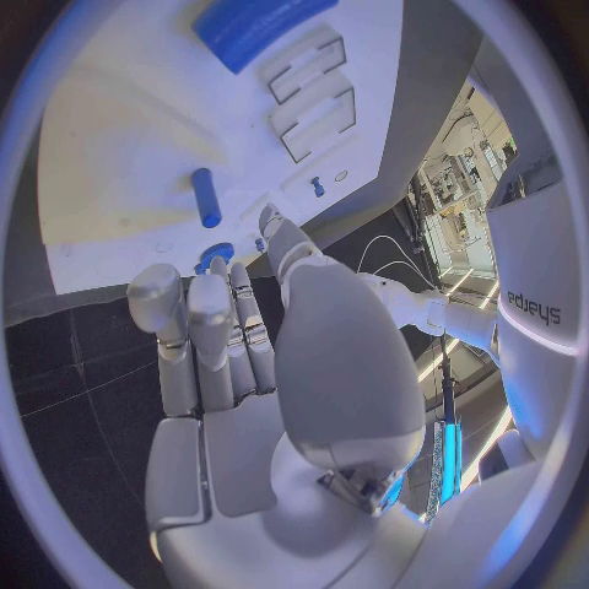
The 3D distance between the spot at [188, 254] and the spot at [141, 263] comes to 7.3 centimetres.
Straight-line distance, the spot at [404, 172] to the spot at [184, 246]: 49.0 centimetres.
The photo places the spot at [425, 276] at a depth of 60.8 centimetres.
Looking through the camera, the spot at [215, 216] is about 11.0 centimetres away.
